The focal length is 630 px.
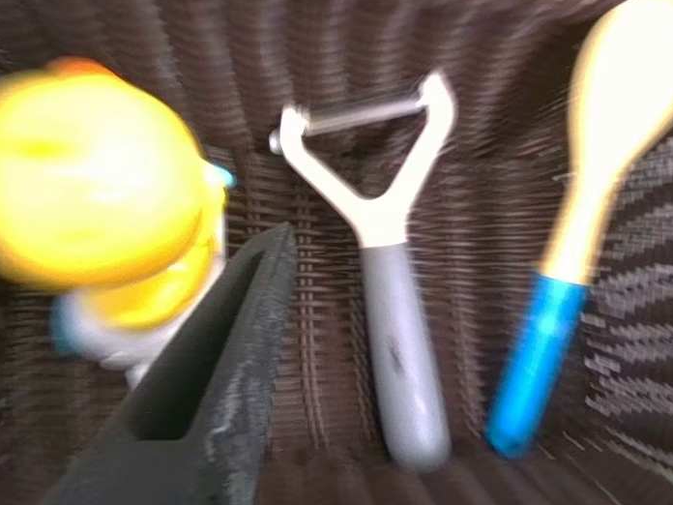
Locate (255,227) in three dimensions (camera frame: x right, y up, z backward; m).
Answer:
(-0.034, 0.011, -0.289)

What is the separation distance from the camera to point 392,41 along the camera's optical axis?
224mm

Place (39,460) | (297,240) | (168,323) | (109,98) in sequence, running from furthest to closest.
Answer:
(297,240)
(39,460)
(168,323)
(109,98)

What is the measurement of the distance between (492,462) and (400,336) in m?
0.063

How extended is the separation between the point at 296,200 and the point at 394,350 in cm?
8.6

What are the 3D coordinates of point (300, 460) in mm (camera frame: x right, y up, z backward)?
(-14, -83, -253)

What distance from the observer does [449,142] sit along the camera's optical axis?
0.287 metres

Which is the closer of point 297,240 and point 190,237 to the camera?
point 190,237

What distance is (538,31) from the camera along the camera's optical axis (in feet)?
0.702

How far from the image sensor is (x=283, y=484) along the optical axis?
0.230 meters

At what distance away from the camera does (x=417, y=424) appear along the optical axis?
0.799ft

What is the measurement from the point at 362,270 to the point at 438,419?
0.068m

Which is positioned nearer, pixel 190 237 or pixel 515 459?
pixel 190 237

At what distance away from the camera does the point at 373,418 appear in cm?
26.8

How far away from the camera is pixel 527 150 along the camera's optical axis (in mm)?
291

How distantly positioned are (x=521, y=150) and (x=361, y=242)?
0.095m

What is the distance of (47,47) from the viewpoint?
0.237m

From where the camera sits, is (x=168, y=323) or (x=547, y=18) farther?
(x=168, y=323)

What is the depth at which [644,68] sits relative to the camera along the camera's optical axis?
215mm

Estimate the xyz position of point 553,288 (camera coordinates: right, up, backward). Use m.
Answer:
(0.086, -0.014, -0.236)

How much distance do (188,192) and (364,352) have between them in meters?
0.124

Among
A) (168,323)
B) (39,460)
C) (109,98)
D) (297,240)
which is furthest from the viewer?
(297,240)

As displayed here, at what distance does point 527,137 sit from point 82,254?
194 mm
